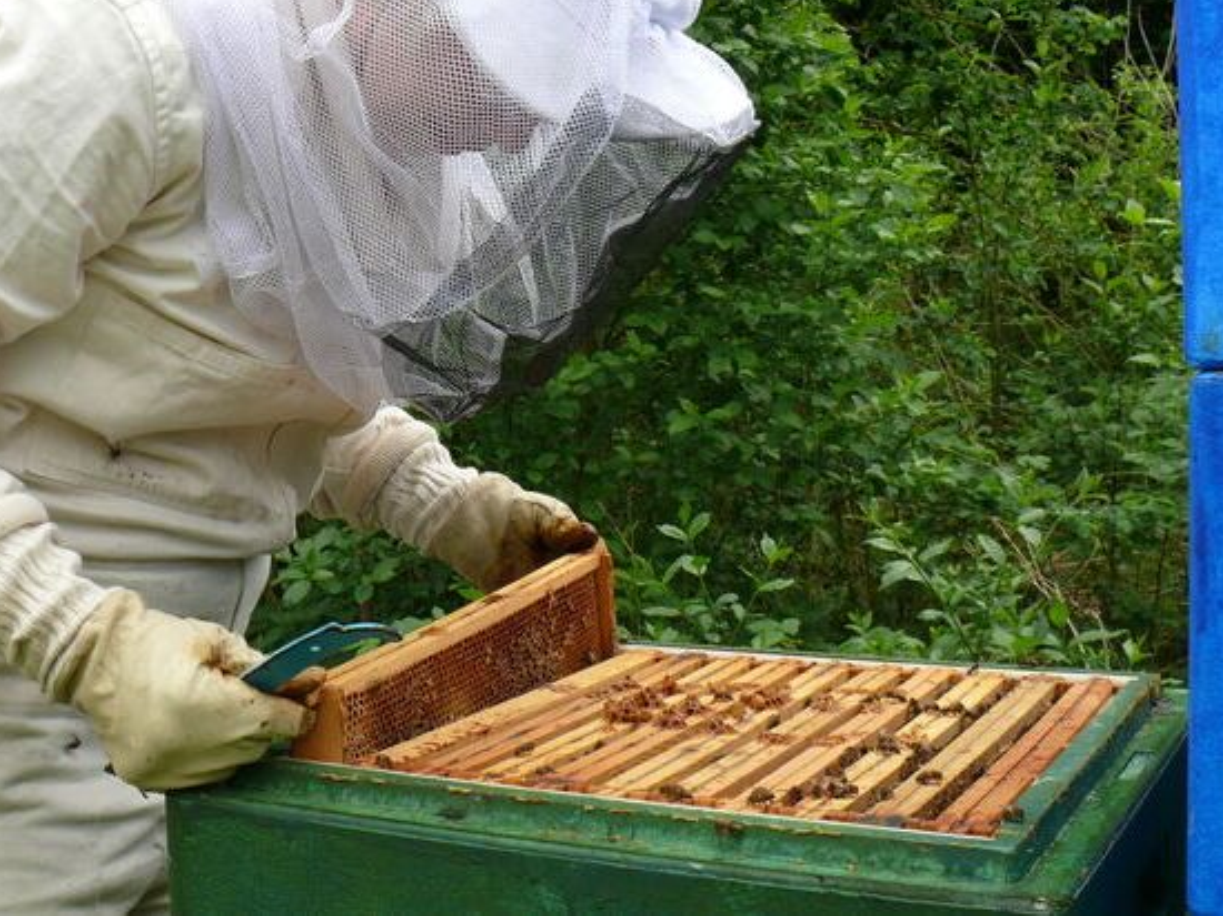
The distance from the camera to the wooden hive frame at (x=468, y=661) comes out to 1.91 m.
